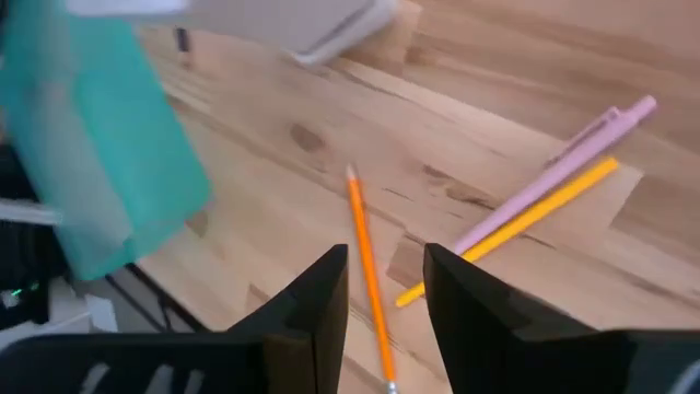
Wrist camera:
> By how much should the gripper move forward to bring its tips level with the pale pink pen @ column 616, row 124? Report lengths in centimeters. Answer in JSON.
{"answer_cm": 8.1}
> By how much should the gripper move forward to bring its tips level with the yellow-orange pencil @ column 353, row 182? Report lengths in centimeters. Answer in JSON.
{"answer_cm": 15.0}
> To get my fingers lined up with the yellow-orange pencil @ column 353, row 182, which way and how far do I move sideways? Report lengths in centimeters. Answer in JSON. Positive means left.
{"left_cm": 1.2}
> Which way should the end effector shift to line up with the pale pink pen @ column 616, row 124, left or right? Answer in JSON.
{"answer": "right"}
